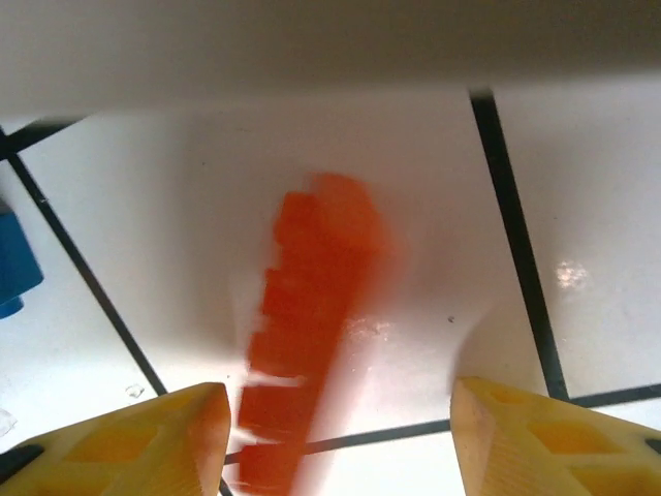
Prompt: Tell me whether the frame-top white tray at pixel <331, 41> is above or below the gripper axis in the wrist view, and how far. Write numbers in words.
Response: up by seven centimetres

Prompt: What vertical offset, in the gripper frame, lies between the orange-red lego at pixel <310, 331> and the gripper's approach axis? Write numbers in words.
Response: up by one centimetre

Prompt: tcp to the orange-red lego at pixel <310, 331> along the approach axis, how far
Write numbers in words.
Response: one centimetre

